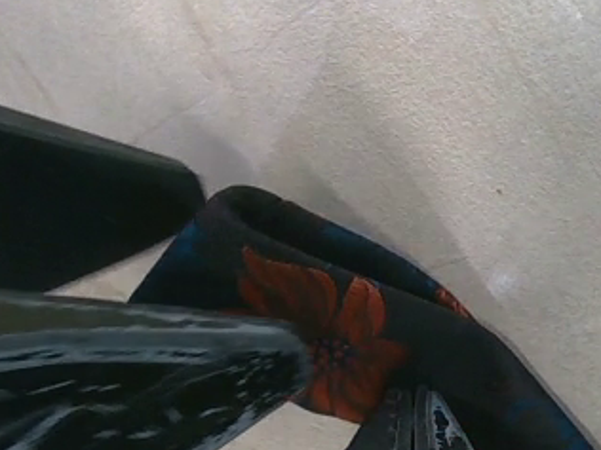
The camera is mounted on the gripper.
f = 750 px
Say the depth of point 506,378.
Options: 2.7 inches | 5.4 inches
5.4 inches
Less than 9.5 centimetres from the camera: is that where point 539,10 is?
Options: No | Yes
No
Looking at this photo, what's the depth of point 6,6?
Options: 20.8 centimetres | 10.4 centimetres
20.8 centimetres
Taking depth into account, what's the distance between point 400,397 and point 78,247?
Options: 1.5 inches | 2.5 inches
2.5 inches
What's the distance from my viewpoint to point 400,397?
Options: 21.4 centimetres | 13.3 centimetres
13.3 centimetres
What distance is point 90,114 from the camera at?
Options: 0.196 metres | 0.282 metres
0.196 metres
